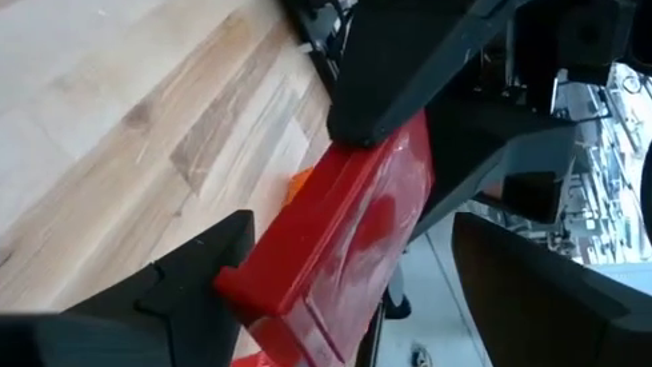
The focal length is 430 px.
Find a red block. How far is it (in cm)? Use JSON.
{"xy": [303, 291], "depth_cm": 7.2}
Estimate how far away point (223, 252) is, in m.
0.081
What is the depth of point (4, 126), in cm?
22.4
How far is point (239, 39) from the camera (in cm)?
43.0
